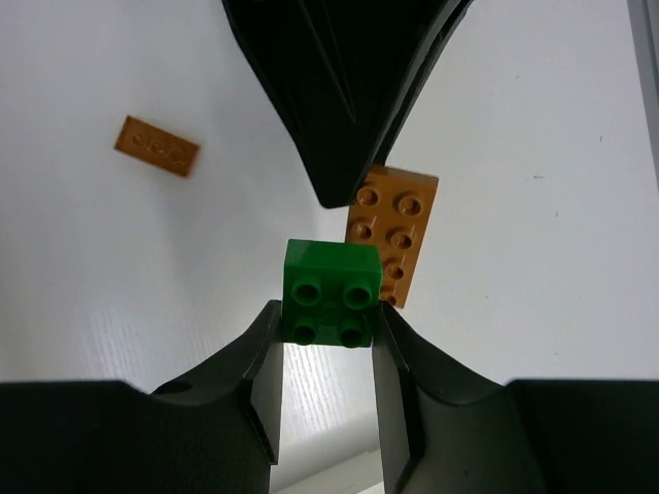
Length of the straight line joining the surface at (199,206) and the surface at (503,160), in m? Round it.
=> I'd say 0.30 metres.
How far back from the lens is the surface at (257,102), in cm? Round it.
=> Approximately 36 centimetres.
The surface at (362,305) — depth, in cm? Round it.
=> Estimated at 13 centimetres.
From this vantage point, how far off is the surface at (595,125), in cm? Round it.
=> The camera is 44 centimetres from the surface at (595,125).
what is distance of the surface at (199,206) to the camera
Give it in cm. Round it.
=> Depth: 36 centimetres.
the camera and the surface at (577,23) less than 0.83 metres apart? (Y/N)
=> Y
